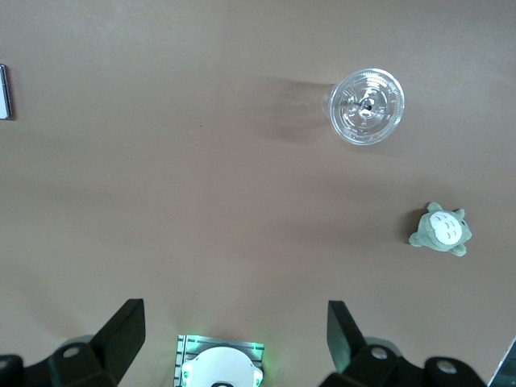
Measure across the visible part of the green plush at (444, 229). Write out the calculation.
Actual size ≈ 9.8 cm
Opposite edges: (420, 223), (471, 236)
Apparent size = √((471 - 420)² + (236 - 223)²) = 53 px
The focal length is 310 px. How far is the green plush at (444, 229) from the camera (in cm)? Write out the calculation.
Depth = focal length × actual size / apparent size = 310 × 9.8 / 53 = 57.3 cm
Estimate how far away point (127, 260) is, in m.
0.632
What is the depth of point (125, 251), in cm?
62.6
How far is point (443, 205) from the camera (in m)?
0.610
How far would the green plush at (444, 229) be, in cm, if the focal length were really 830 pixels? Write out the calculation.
Depth = focal length × actual size / apparent size = 830 × 9.8 / 53 = 153.5 cm
